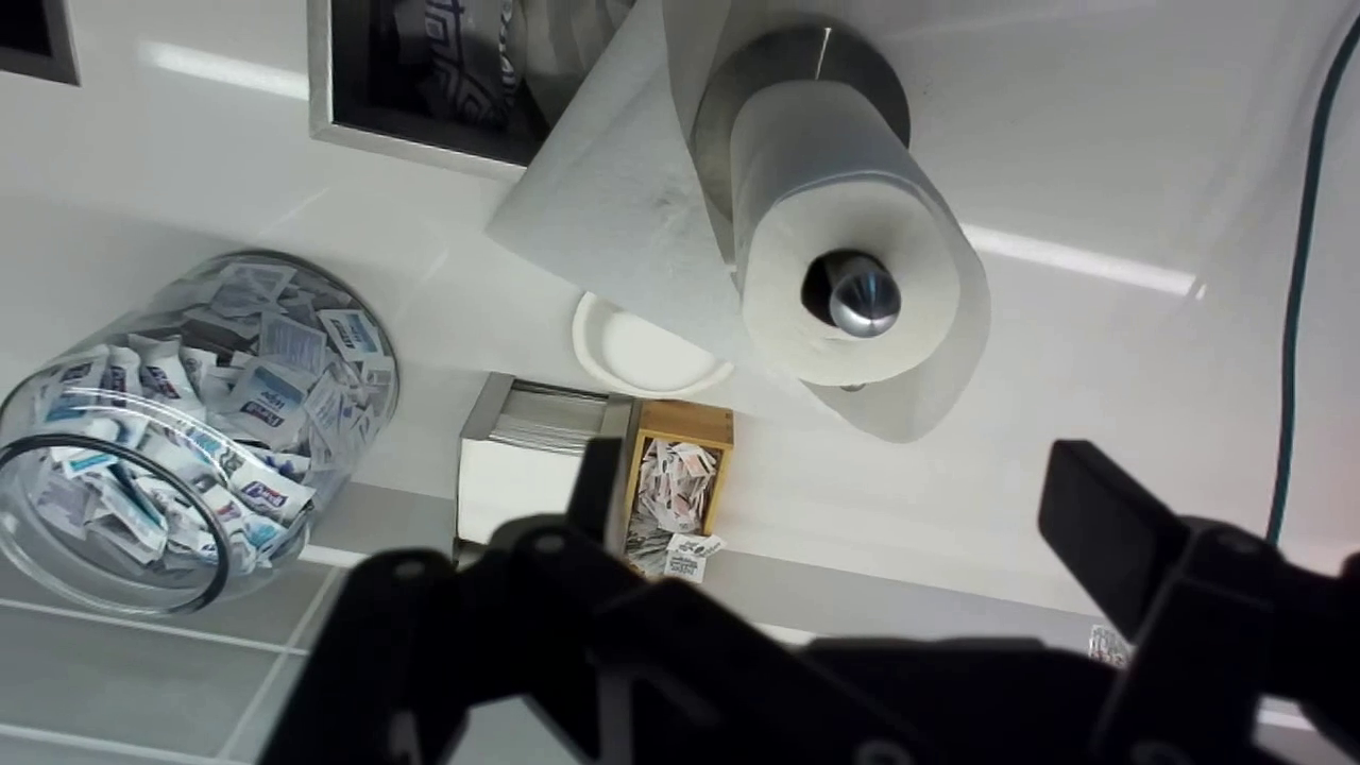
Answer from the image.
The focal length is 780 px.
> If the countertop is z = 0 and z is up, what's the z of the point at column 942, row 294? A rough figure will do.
It's 301mm up.
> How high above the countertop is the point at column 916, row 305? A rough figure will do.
Its height is 300mm.
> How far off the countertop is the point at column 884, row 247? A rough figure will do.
Its height is 297mm.
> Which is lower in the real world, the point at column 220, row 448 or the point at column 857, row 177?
The point at column 220, row 448 is lower.
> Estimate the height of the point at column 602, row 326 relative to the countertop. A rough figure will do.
Its height is 24mm.
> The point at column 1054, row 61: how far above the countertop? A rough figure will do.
It's 0mm up.
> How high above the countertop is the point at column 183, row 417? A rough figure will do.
Its height is 200mm.
